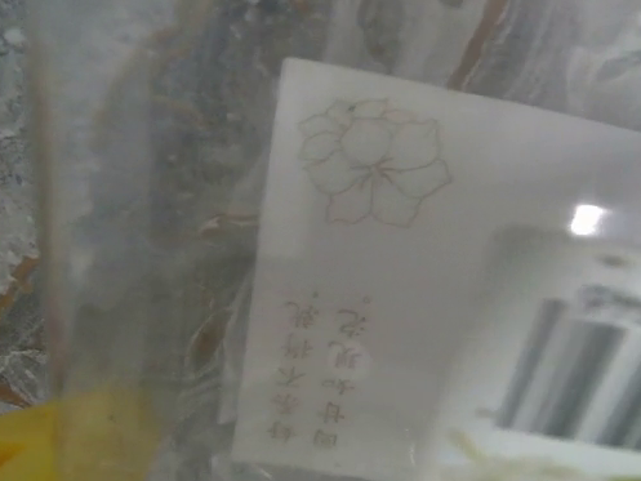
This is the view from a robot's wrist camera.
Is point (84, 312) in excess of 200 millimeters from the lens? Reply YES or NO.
NO
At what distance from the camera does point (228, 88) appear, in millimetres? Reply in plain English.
Relative to the camera, point (228, 88) sits at a depth of 79 millimeters.
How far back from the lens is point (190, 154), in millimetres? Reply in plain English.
Point (190, 154) sits 85 millimeters from the camera.
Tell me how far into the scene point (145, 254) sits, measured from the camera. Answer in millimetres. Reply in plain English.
Looking through the camera, point (145, 254) is about 95 millimeters away.
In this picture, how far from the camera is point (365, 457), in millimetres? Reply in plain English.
Point (365, 457) appears at a camera distance of 101 millimeters.
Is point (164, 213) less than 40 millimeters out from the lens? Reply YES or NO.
NO
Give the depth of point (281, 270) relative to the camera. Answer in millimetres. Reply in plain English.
Point (281, 270) lies at roughly 88 millimeters from the camera.
